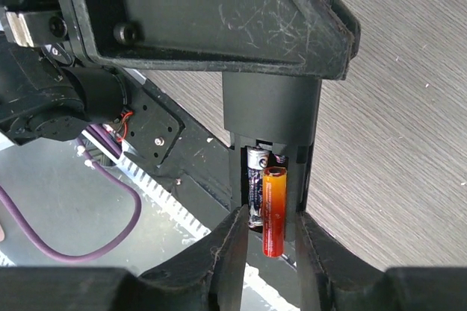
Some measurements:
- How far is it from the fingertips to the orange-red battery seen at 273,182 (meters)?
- It measures 0.020m.
